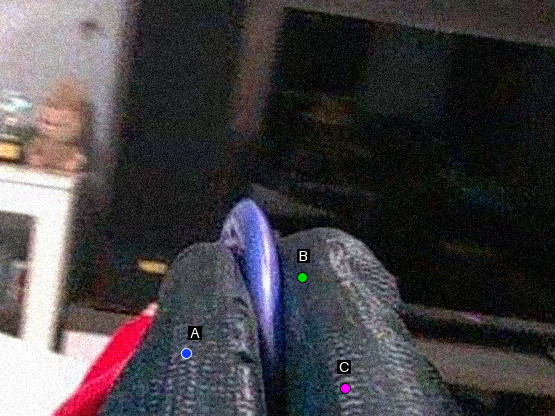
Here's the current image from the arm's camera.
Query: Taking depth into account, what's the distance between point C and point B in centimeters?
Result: Somewhere around 2.0 cm.
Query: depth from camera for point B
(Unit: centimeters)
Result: 8.2 cm or so.
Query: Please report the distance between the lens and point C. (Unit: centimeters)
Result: Roughly 6.4 cm from the viewpoint.
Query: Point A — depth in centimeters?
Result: Somewhere near 6.6 cm.
